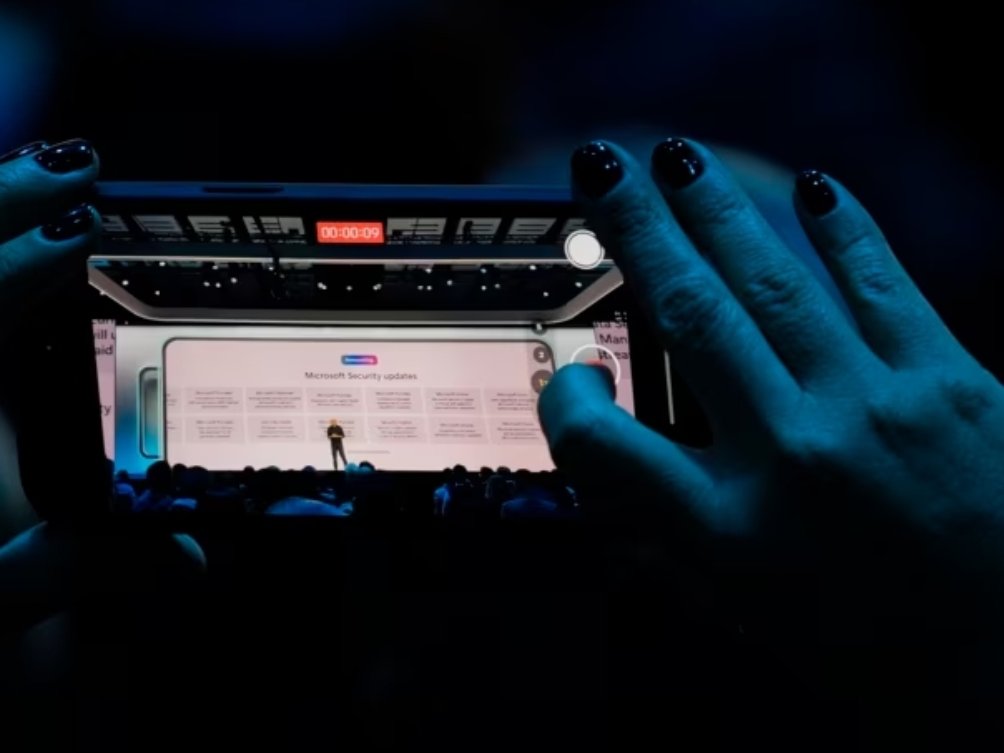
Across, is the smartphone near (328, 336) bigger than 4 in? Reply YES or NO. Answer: NO
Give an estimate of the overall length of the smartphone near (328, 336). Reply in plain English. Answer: Around 5.9 in, longest side.
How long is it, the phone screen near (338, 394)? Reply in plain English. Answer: It comes to about 5.2 in.
